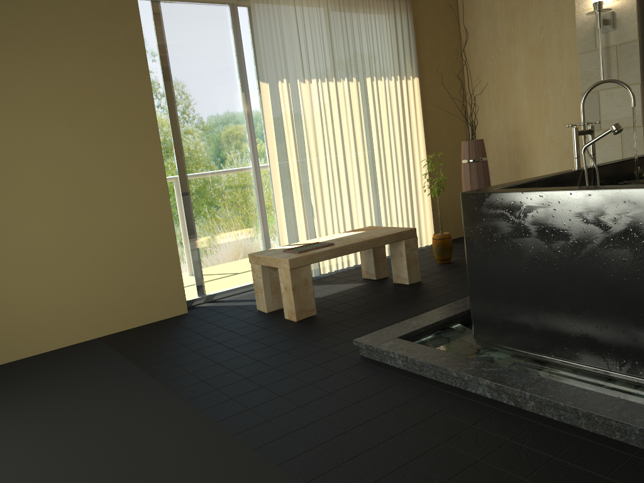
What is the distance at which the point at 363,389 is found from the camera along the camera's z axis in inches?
92.9

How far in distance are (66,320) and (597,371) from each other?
120 inches

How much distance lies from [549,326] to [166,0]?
340cm

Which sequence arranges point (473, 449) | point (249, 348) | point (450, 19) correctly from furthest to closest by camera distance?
point (450, 19)
point (249, 348)
point (473, 449)

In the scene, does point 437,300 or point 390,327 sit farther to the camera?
point 437,300

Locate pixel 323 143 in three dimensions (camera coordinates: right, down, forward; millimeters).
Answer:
(13, -748, 4670)

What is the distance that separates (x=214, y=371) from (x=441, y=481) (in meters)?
1.44

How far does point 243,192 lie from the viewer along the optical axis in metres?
4.48

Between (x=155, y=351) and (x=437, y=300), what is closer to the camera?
(x=155, y=351)

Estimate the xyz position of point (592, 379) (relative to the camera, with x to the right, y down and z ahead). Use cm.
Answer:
(104, 57, 216)

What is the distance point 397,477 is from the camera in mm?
1698

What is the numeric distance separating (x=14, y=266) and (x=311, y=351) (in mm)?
1923

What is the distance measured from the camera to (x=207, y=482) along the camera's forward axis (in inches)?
71.1

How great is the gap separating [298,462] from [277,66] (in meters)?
3.28

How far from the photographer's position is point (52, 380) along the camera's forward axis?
2.97 meters

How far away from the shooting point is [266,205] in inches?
183

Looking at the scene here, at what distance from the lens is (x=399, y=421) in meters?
2.05

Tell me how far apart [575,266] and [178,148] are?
2.95 metres

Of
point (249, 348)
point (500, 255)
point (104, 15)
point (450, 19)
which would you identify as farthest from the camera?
point (450, 19)

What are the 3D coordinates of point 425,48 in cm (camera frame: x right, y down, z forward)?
(100, -178, 538)

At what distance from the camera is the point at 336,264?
4796mm

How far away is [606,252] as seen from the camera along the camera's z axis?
2056mm

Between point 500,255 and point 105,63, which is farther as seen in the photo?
point 105,63
